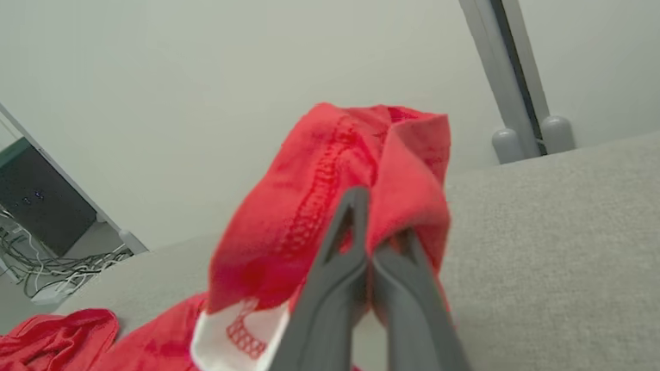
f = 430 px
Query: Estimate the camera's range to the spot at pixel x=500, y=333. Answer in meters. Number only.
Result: 0.214
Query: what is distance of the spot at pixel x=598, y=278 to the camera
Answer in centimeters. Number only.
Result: 20.9
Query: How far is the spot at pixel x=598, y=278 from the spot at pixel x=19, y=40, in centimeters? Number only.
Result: 103.8
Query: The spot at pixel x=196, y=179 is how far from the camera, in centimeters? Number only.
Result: 91.5
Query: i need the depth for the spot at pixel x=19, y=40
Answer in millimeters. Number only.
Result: 856
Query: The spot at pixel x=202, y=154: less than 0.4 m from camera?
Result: no
